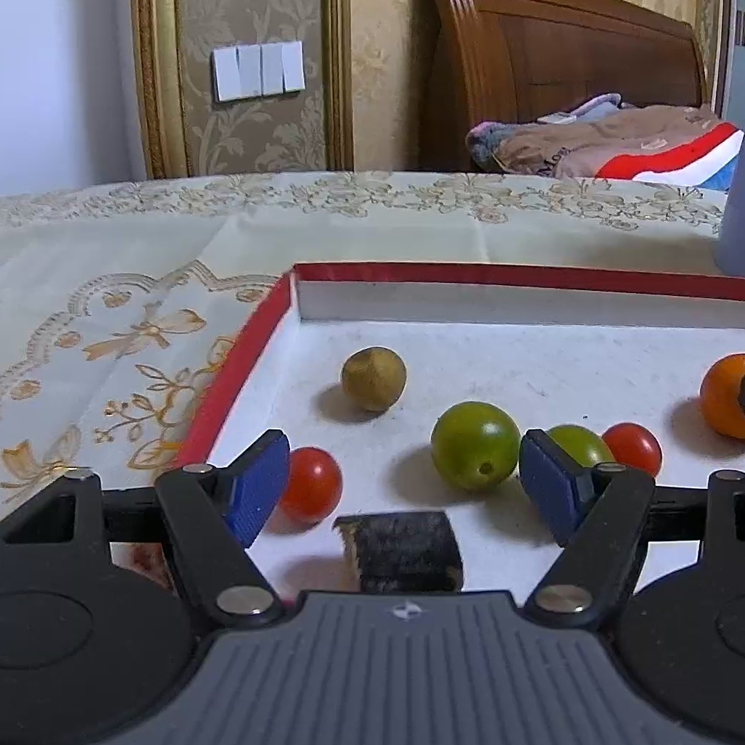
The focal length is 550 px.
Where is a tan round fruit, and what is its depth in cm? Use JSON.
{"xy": [373, 380], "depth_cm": 23.0}
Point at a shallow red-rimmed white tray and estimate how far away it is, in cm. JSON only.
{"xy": [237, 367], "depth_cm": 22.5}
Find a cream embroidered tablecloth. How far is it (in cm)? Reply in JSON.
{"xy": [49, 293], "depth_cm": 33.7}
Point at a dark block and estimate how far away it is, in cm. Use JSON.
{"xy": [399, 548], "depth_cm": 14.2}
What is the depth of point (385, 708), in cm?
4.4
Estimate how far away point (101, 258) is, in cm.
39.0
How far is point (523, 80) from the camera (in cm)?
122.7
